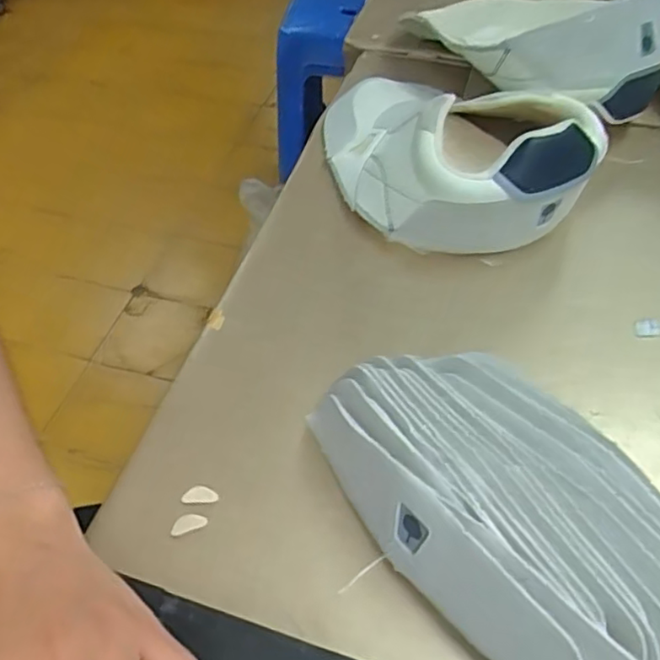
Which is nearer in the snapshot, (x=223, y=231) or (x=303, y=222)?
(x=303, y=222)

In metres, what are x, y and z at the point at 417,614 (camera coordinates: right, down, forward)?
(0.040, 0.130, 0.287)

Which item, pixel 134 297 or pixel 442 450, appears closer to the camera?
pixel 442 450

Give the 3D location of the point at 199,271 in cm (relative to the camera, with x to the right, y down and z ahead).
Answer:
(-30.6, -13.6, 146.7)

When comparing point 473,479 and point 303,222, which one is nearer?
point 473,479

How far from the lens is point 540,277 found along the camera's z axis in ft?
1.364

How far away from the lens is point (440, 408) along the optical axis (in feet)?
1.003

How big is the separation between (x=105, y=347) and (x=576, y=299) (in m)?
1.109

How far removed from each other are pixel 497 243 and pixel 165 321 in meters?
1.048

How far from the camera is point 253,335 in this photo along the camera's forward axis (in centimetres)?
41.0

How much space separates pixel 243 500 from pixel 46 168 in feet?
5.509

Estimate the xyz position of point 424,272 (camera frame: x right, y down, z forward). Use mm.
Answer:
(65, -40, 431)

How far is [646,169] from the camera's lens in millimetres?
494

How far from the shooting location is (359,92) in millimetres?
540

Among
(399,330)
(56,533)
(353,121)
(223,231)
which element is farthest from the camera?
(223,231)

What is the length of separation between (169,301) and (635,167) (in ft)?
3.561

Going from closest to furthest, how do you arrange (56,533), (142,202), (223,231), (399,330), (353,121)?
(56,533) < (399,330) < (353,121) < (223,231) < (142,202)

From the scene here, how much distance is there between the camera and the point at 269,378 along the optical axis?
15.05 inches

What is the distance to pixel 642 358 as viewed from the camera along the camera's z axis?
0.371 meters

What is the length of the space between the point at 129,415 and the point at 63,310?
0.390 m

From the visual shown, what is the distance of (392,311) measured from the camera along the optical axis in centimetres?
41.1

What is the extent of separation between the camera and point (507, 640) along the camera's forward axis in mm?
257
